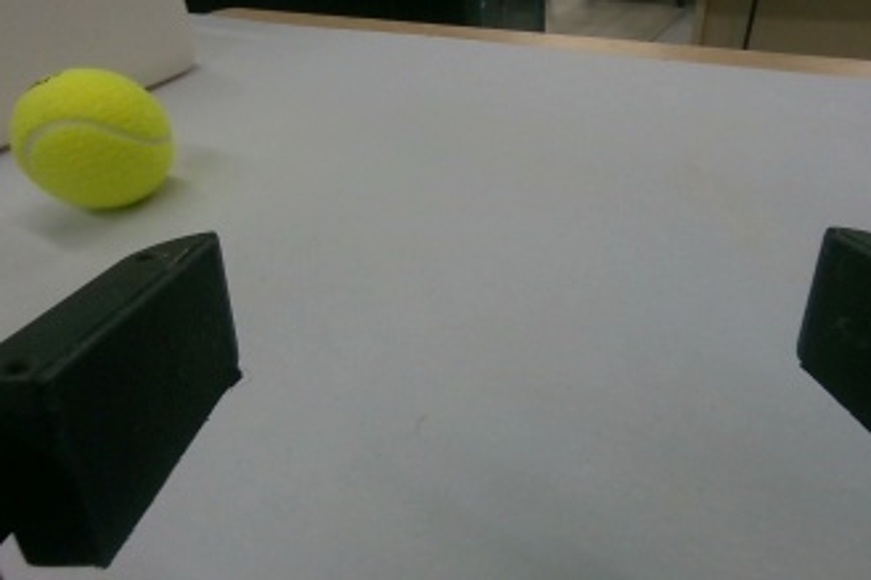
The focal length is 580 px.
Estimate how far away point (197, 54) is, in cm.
51.8
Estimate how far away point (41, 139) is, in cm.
24.9
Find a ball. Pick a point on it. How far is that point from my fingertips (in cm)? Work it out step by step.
Where the fingertips would meet: at (521, 295), depth ≈ 11.2 cm
Ball: at (93, 139), depth ≈ 25.3 cm
Ahead = object depth - fingertip depth = 25.3 - 11.2 = 14.1 cm
Right of the fingertips ≈ -17.8 cm
Down from the fingertips ≈ -6.1 cm
Distance = √(ahead² + right² + down²) = √(14.1² + (-17.8)² + (-6.1)²) = 23.5 cm
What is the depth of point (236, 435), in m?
0.171
